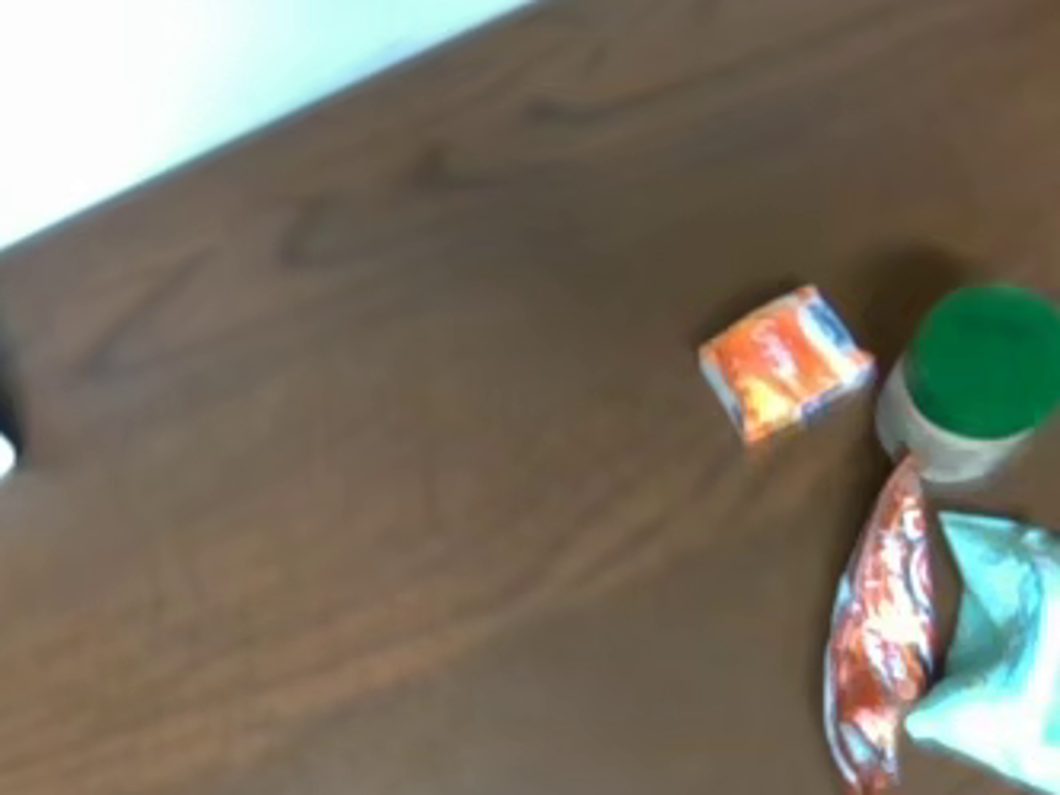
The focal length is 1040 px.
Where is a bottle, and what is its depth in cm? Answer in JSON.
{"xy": [978, 381], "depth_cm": 44.6}
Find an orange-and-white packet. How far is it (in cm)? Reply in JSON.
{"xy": [780, 365], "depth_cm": 51.5}
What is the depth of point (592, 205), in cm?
58.6
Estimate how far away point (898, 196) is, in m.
0.56
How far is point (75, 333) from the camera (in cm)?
60.9
